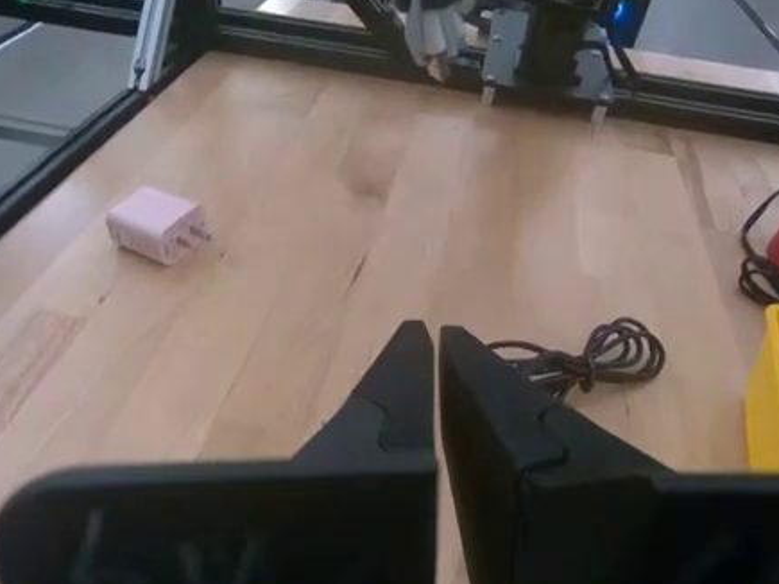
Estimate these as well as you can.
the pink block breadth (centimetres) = 6
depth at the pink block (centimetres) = 35
